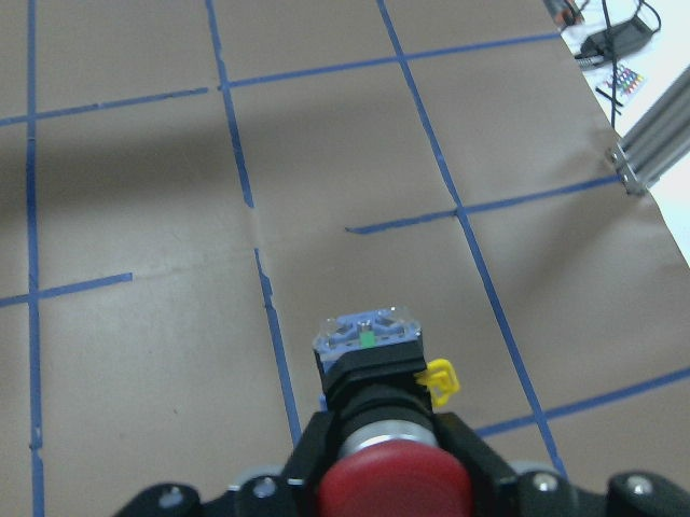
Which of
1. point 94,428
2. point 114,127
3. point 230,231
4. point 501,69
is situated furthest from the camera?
point 501,69

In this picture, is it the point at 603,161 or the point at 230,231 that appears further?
the point at 603,161

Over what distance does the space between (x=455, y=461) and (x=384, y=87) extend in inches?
23.59

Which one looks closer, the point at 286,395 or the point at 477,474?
the point at 477,474

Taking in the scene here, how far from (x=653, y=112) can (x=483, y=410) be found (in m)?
0.37

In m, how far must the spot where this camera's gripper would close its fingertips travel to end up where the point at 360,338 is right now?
0.03

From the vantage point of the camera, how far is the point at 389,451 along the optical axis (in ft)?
0.38

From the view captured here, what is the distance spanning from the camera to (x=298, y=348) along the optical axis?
515 millimetres

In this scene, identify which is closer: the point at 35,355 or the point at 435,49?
the point at 35,355

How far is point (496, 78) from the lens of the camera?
2.199 ft

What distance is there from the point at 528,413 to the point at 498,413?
0.03 metres

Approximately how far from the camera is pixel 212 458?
0.47 meters

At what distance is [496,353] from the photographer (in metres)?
0.52

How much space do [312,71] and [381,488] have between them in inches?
24.59

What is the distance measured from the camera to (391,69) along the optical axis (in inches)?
26.29

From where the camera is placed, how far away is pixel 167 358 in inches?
19.89

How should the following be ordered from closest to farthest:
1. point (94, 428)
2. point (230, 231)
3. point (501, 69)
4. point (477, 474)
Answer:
point (477, 474) → point (94, 428) → point (230, 231) → point (501, 69)

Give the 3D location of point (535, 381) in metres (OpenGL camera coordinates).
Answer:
(0.189, -0.131, -0.513)

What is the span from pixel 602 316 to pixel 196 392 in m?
0.44

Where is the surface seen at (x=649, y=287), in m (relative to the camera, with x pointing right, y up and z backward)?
(0.336, -0.036, -0.561)

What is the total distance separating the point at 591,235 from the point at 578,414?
20.8 centimetres

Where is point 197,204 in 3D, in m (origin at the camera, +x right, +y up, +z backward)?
(-0.177, 0.059, -0.575)

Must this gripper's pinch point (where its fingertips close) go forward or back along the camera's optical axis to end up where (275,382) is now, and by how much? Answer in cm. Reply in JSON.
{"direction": "forward", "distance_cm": 34.1}

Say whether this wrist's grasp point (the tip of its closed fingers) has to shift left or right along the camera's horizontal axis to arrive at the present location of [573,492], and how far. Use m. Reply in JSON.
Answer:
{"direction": "right", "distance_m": 0.035}

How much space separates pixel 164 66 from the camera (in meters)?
0.65

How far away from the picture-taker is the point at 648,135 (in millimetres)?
558

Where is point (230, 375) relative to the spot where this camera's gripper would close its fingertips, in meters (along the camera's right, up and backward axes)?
(-0.133, -0.061, -0.342)
